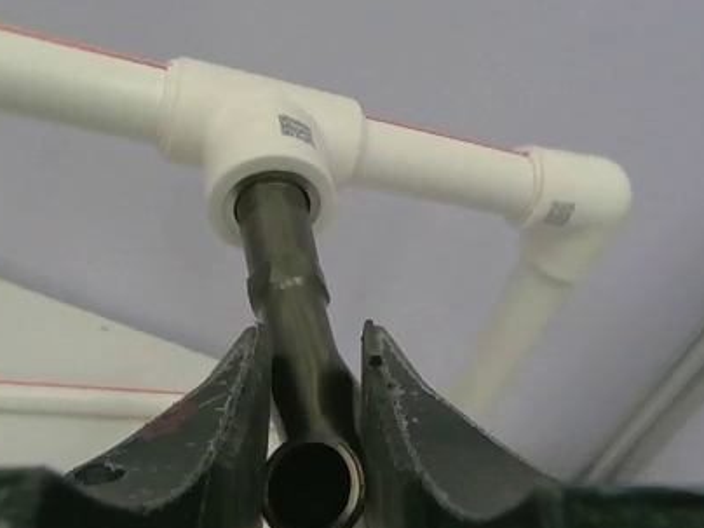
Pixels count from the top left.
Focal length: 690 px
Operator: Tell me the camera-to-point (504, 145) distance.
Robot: 539 mm
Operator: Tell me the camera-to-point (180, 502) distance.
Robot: 60 mm
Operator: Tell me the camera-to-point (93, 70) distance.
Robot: 195 mm
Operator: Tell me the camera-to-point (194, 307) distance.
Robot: 659 mm
